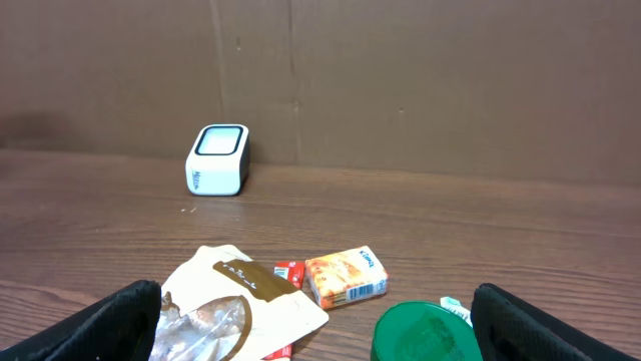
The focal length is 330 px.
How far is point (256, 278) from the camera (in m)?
0.324
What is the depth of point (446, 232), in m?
0.437
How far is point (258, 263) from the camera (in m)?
0.387
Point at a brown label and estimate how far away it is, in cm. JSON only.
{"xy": [250, 279], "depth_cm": 31.9}
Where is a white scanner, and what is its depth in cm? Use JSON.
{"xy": [216, 159], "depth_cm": 52.4}
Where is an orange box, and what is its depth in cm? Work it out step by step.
Location: (345, 278)
Edges: (311, 286), (382, 267)
Size in the image = sqrt((382 - 311)**2 + (286 - 267)**2) = 73 px
Real size ~ 7.7 cm
Depth = focal length * real size / size in the image = 330 * 7.7 / 73 = 34.8 cm
